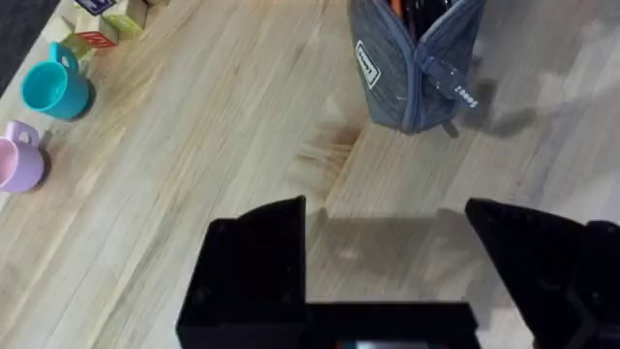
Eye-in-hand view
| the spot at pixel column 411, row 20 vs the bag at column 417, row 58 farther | The spot at pixel column 411, row 20 |
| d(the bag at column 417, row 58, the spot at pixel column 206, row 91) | 0.22 metres |
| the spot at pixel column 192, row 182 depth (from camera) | 0.35 metres |
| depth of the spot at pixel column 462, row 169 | 0.31 metres |
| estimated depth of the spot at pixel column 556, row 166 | 0.29 metres |
